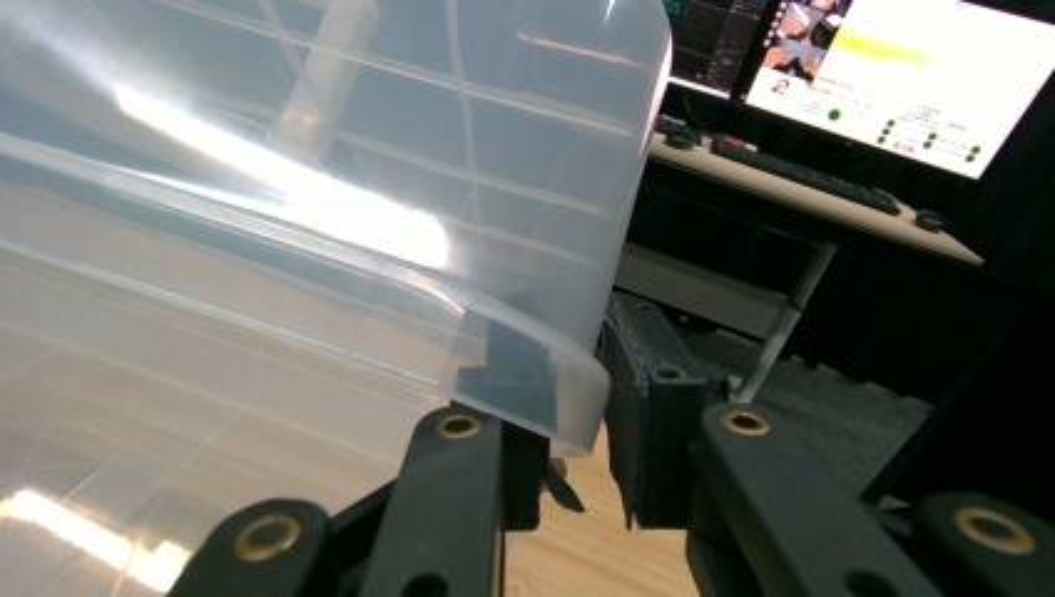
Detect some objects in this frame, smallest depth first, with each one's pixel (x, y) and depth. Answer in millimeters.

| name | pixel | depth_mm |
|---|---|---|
| wooden desk | [593, 553] | 327 |
| black computer mouse | [929, 220] | 1155 |
| black computer mouse | [680, 138] | 1238 |
| black keyboard | [872, 197] | 1258 |
| computer monitor | [936, 83] | 1264 |
| computer monitor | [712, 41] | 1374 |
| wooden desk | [770, 317] | 1594 |

